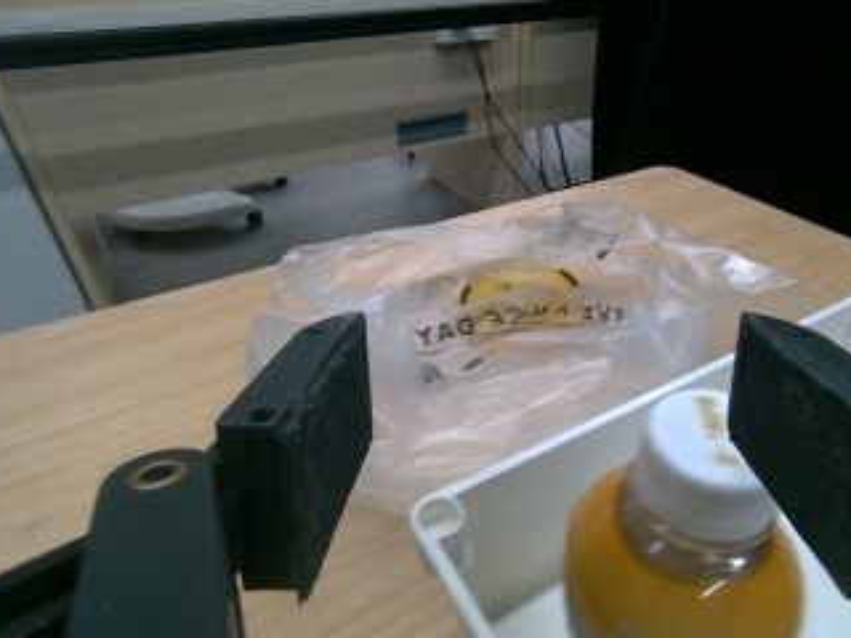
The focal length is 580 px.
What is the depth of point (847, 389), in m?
0.073
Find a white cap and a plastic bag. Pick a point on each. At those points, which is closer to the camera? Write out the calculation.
White cap: at (695, 482), depth ≈ 10.0 cm
Plastic bag: at (541, 312), depth ≈ 41.3 cm
Compare the depths: 10.0 < 41.3
Closer to the camera: white cap
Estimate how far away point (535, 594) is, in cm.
26.2
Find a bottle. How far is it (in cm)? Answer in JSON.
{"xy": [679, 559], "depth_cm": 12.5}
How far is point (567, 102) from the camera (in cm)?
179.7
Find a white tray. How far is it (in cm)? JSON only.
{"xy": [487, 525], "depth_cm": 23.1}
